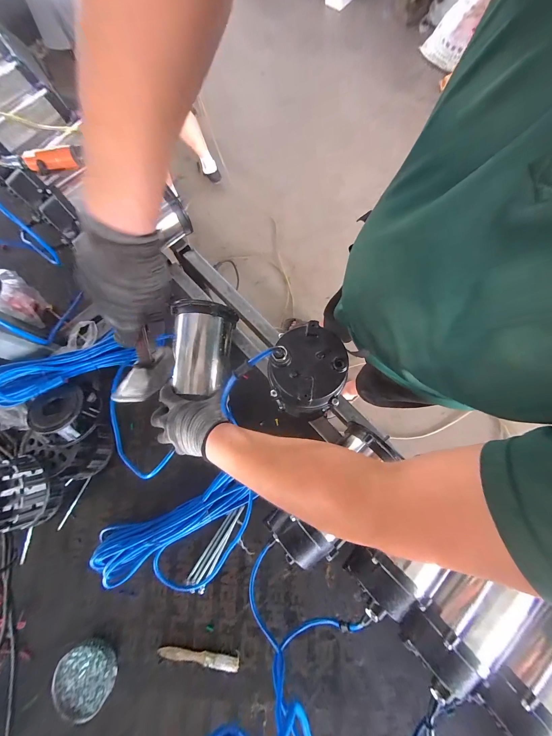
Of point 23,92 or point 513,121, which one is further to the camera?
point 23,92

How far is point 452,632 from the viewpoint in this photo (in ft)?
1.364

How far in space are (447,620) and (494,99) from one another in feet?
2.133

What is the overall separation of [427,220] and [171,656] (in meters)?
0.801

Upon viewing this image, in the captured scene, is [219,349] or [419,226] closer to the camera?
[419,226]

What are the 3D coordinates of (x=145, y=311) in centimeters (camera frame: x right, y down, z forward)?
(-15.0, -6.4, 30.7)

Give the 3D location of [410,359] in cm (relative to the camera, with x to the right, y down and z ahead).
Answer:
(16.8, -1.1, 33.3)

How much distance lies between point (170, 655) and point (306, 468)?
54.1 centimetres

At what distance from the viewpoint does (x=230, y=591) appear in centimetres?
53.3

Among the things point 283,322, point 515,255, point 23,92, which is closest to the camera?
point 515,255

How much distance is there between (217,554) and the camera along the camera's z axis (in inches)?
21.41

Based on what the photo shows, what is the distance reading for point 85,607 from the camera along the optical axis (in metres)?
0.528

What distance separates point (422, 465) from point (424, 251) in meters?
0.204

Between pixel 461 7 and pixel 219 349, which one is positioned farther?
pixel 461 7

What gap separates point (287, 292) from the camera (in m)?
1.570

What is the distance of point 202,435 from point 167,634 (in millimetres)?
444

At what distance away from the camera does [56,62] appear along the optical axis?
1089mm

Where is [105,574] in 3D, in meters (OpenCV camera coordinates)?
(-0.329, 0.399, 0.517)

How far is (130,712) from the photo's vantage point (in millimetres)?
481

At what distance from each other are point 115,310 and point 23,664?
69.8 centimetres

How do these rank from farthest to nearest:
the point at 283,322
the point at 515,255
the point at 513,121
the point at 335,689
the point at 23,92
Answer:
1. the point at 283,322
2. the point at 23,92
3. the point at 335,689
4. the point at 515,255
5. the point at 513,121

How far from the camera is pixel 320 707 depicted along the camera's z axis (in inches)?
19.84

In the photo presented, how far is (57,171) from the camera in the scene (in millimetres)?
653
